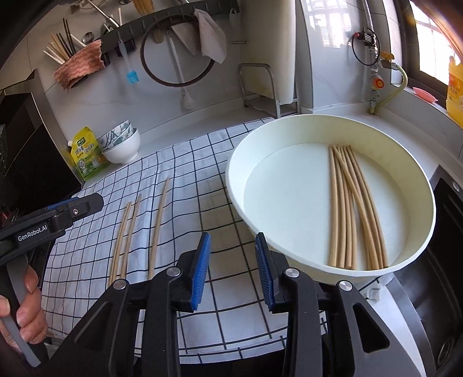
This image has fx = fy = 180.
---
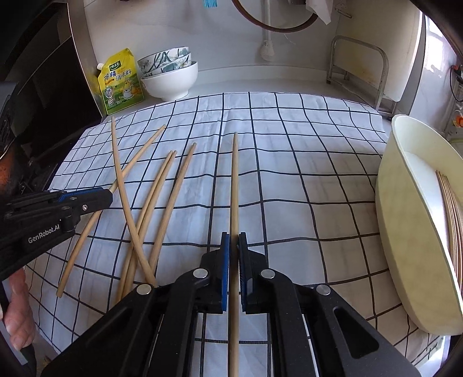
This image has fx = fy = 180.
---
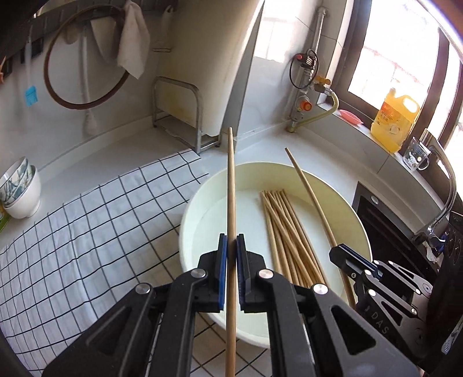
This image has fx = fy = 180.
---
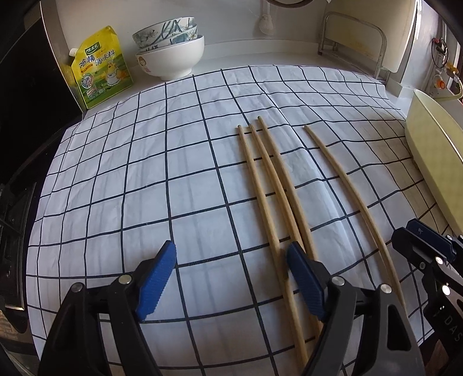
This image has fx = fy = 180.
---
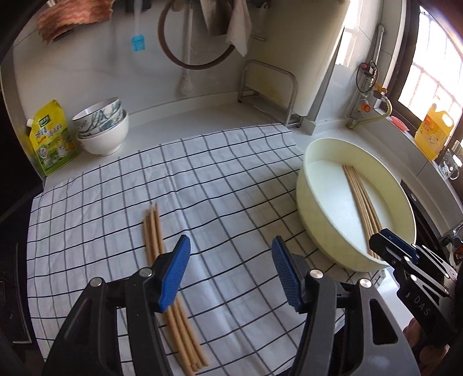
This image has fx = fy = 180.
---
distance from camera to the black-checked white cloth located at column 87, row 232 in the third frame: 231 mm
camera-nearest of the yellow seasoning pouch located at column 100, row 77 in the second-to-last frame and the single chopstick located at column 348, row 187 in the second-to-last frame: The single chopstick
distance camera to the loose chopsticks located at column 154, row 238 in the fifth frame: 226 mm
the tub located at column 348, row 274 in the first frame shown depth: 100 mm
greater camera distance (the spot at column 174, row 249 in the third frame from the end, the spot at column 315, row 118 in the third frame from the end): The spot at column 315, row 118 in the third frame from the end
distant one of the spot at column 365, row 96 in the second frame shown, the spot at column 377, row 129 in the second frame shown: The spot at column 365, row 96 in the second frame shown
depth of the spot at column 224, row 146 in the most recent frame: 373 mm
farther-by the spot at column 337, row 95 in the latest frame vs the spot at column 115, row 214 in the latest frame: 170 mm
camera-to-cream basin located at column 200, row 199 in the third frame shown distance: 243 mm
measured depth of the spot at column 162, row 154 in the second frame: 222 mm
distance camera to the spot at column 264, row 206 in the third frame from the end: 305 mm
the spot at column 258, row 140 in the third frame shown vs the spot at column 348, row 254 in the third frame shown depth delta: 372 mm
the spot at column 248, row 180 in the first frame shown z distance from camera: 268 mm
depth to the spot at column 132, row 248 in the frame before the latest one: 124 mm
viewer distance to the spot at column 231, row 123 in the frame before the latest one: 196 mm
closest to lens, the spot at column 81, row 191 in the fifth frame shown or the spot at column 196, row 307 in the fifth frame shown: The spot at column 196, row 307 in the fifth frame shown
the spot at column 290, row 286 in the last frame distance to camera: 73 mm
